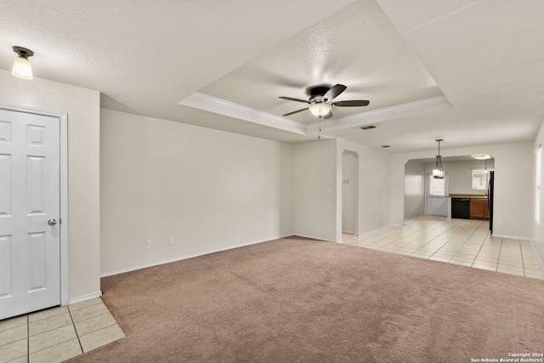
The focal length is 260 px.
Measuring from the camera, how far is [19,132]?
2588 mm

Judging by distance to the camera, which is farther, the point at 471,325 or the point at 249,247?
the point at 249,247

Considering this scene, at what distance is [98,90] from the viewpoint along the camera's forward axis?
2.97m

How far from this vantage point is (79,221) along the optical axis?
2906 millimetres

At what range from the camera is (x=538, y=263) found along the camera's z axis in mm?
4379

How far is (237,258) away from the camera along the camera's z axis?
4.55 meters

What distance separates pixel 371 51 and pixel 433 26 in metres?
0.78

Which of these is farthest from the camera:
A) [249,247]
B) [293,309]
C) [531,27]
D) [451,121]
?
[249,247]

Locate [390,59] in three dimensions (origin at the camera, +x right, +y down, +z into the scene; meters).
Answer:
(1.21, -1.25, 2.60)

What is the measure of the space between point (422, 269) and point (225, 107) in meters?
4.02

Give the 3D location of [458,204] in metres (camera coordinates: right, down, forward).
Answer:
(7.39, 0.91, 10.12)

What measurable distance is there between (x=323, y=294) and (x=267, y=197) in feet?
10.3

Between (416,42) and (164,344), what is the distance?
313cm

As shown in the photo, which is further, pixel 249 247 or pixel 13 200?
pixel 249 247

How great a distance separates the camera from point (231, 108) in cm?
406

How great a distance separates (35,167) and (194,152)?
2.28 meters

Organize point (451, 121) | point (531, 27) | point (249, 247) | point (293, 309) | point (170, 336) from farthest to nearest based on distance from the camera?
point (249, 247) > point (451, 121) > point (293, 309) > point (170, 336) > point (531, 27)

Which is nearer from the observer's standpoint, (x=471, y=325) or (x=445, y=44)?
(x=445, y=44)

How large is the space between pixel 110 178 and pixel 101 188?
18 centimetres

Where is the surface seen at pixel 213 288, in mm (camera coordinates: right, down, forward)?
(-746, 1373, 3273)

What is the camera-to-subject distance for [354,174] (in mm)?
6926

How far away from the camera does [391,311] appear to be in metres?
2.69

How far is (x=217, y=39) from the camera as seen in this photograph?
1.95 meters
